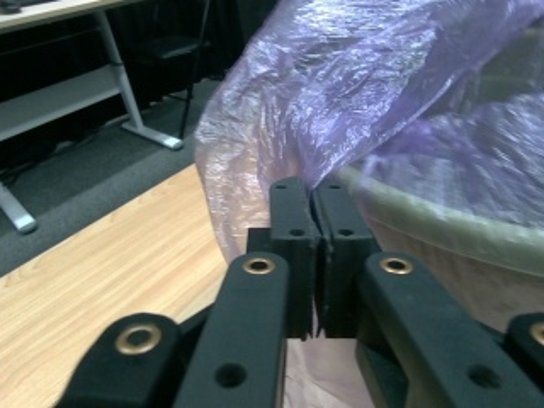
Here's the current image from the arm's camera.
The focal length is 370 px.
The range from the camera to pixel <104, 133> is two hundred fourteen centimetres.
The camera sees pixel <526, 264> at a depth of eight centimetres.
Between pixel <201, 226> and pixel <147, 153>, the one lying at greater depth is pixel <147, 153>.
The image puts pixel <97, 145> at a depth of two hundred two centimetres.
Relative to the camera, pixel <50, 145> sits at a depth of one hundred ninety-three centimetres.
